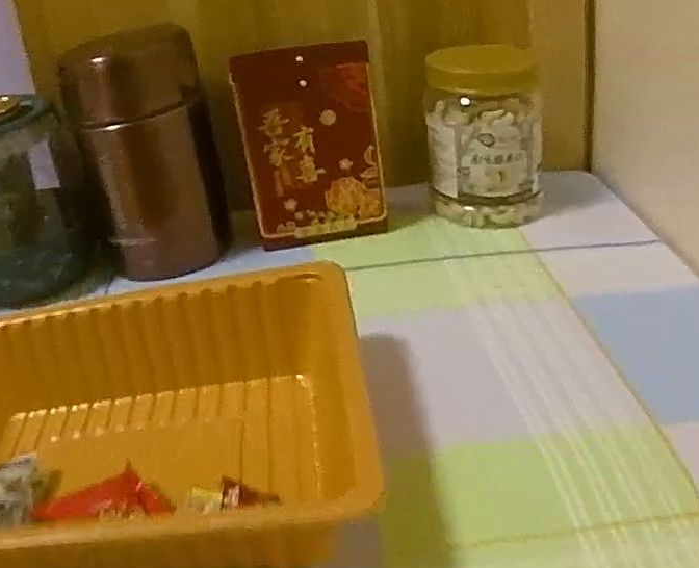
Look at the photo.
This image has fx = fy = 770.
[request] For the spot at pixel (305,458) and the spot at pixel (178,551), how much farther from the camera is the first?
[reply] about 9.7 centimeters
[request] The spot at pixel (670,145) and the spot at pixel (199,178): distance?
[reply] about 38.2 centimeters
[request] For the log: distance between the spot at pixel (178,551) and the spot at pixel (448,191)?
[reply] about 41.5 centimeters
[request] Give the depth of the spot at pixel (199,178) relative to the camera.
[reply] about 61.4 centimeters
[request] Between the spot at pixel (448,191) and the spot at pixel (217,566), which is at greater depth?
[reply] the spot at pixel (448,191)
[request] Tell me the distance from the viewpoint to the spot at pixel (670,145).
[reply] about 59.8 centimeters
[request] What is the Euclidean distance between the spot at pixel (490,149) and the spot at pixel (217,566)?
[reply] about 40.7 centimeters
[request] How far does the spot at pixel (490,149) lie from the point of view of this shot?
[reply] about 62.1 centimeters
